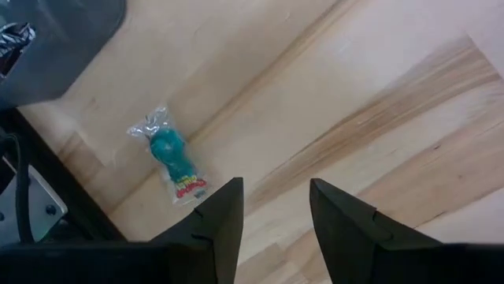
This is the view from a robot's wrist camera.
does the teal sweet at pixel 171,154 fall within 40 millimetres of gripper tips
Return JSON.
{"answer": false}
